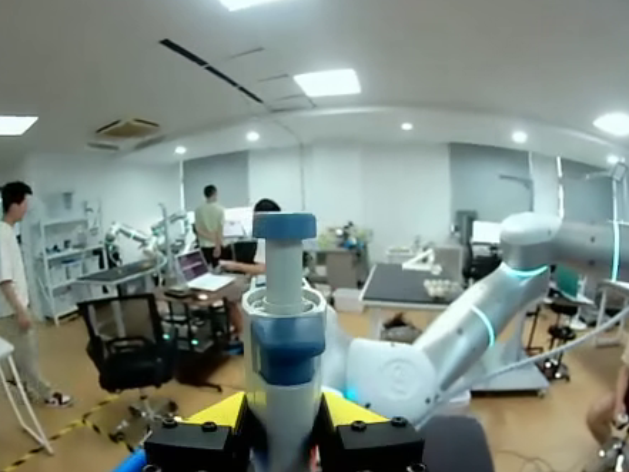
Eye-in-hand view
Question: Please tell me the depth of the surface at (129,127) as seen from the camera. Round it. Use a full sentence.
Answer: The depth of the surface at (129,127) is 3.3 m.

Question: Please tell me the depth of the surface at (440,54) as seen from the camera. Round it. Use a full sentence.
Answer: The depth of the surface at (440,54) is 2.1 m.

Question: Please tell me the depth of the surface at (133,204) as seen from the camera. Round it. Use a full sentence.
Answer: The depth of the surface at (133,204) is 4.9 m.

